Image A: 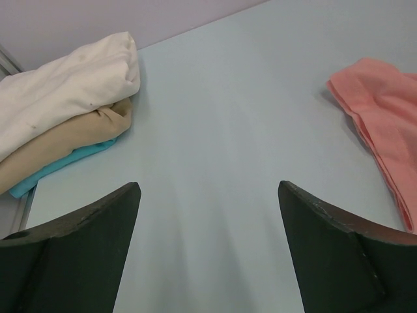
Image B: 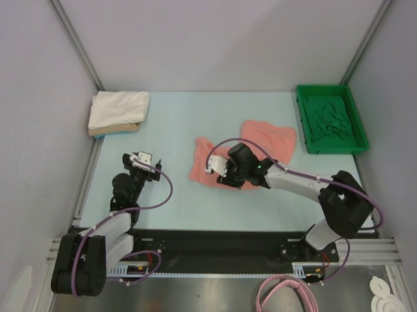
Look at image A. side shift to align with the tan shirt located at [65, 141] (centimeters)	18.8 to the left
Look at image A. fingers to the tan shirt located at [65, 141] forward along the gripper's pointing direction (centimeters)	14.7
